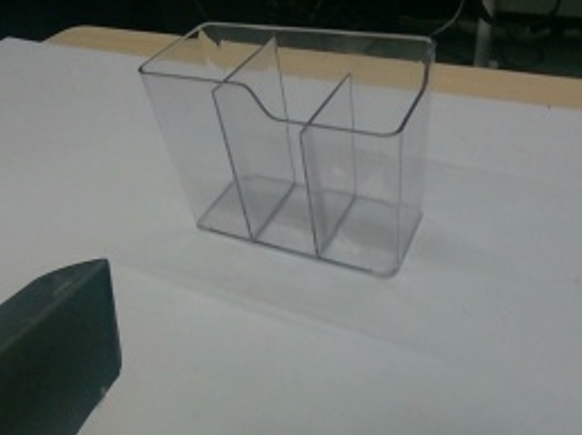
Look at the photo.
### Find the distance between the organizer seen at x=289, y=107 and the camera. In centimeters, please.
It's roughly 26.9 cm from the lens.

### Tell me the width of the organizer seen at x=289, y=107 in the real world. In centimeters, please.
Looks like 13.3 cm.

